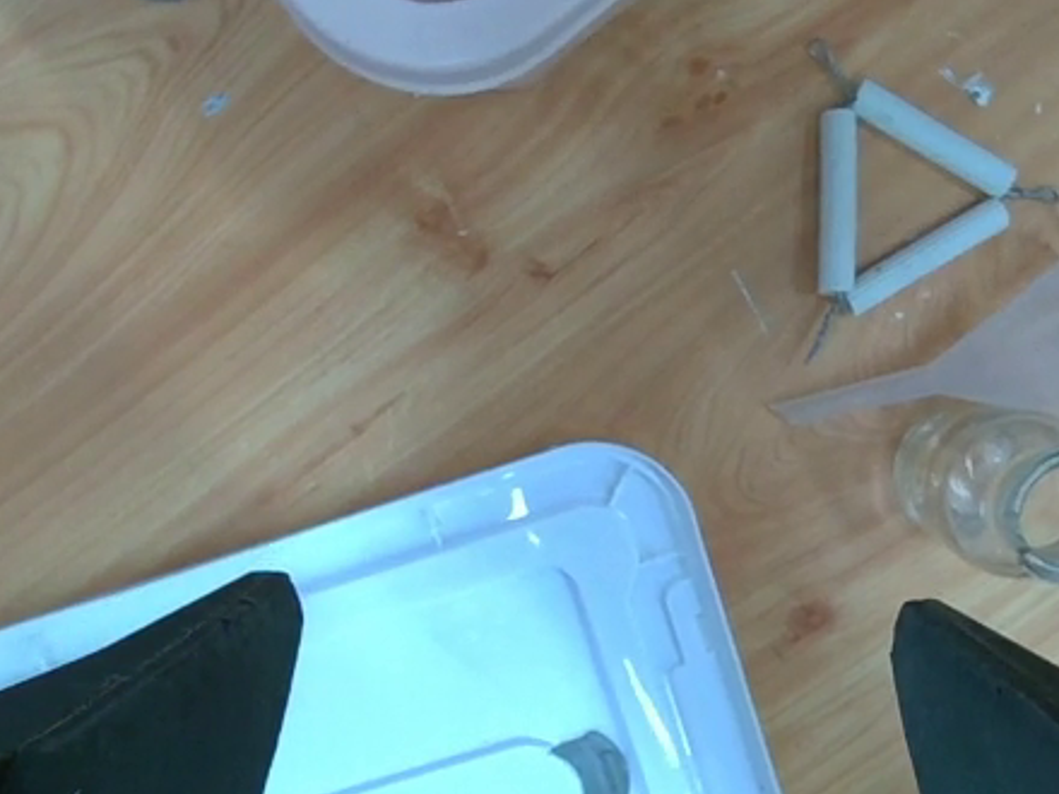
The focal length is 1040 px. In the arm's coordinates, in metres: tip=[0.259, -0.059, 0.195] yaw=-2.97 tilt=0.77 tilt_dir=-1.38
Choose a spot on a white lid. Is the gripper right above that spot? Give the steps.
White lid: pixel (432, 32)
Spot straight below the gripper: (604, 478)
Gap right in the image ≈ -0.029 m
Gap up in the image ≈ 0.090 m
Image right, in the arm's axes = (cos(yaw), sin(yaw)) = (cos(-2.97), sin(-2.97)) = (-0.985, -0.171)
Image up, in the arm's axes = (-sin(yaw), cos(yaw)) = (0.171, -0.985)
Move = gap right × image right + gap up × image up = -0.029 × (-0.985, -0.171) + 0.090 × (0.171, -0.985) = (0.044, -0.084) m
Goal = tip + move = (0.259, -0.059) + (0.044, -0.084) = (0.303, -0.143) m
Distance to move = √(0.044² + (-0.084)²) = 0.095 m
Lined up (within 0.02 m)? 0.095 ≥ 0.02, so no
